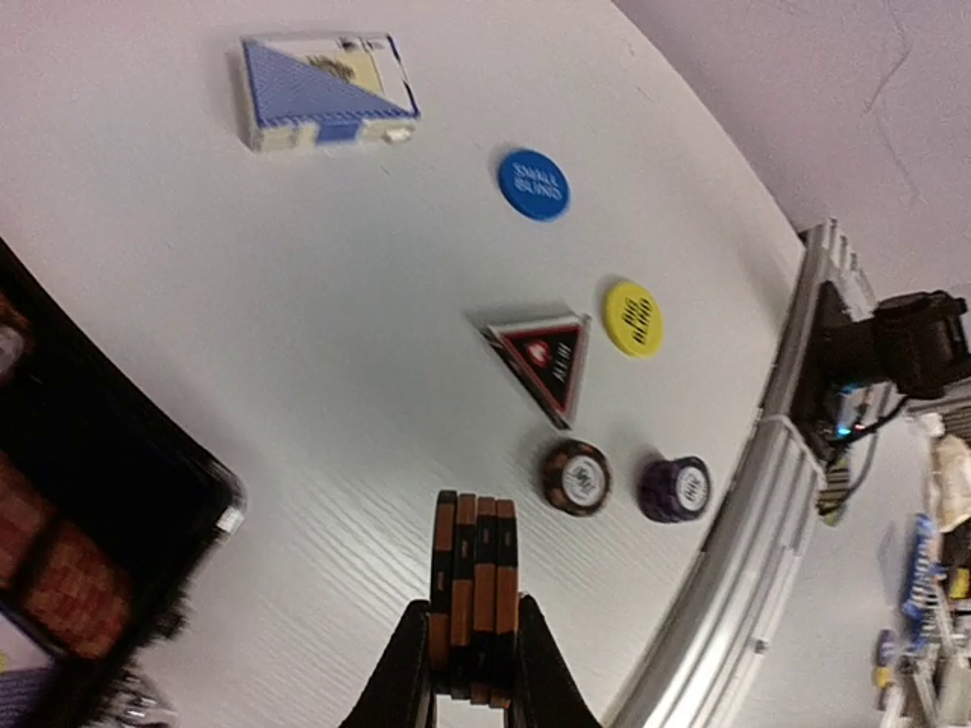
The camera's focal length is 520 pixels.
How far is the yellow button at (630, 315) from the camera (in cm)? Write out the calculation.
True size ≈ 5.1 cm
Endpoints: (619, 281), (644, 356)
Size in the image = √((644 − 619)² + (356 − 281)²) = 79 px
Distance = focal length × true size / size in the image = 520 × 5.1 / 79 = 33.6 cm
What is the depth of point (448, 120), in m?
0.297
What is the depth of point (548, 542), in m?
0.263
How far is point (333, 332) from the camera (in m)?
0.237
